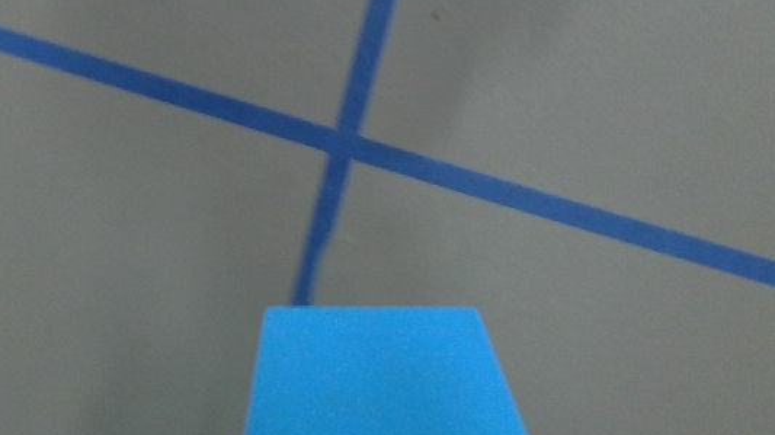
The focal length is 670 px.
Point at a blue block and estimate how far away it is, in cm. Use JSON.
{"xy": [380, 403], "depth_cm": 11.8}
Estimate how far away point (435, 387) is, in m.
0.121
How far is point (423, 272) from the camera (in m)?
0.289
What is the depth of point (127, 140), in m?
0.289
